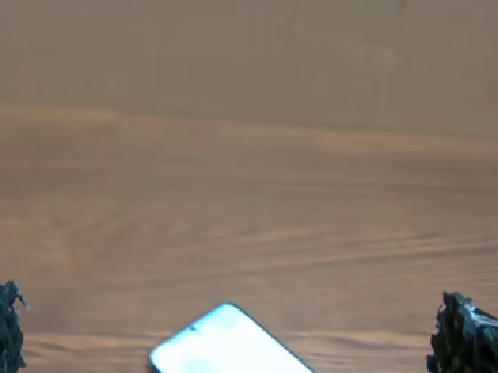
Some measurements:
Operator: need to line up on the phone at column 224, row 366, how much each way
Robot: Move 0.2 in to the left and 6.3 in down.
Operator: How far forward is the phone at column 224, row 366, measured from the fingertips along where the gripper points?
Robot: 4.7 in or so.
